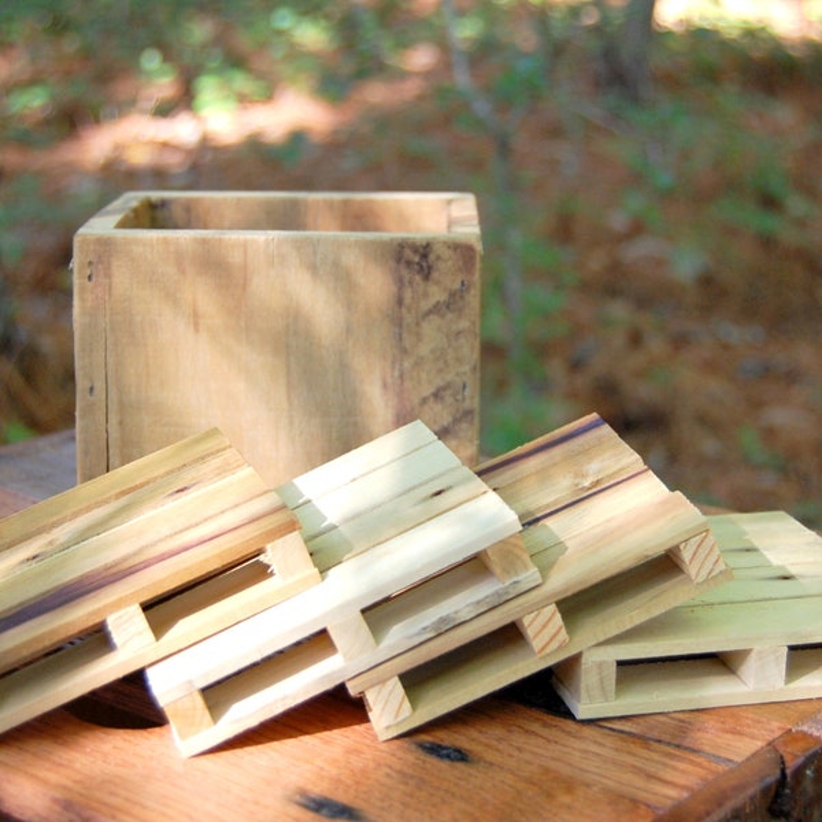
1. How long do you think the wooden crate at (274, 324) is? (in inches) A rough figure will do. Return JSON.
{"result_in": 5}
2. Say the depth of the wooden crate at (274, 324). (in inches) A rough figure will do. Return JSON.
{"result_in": 23}
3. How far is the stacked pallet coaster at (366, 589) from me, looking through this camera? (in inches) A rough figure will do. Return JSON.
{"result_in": 19}
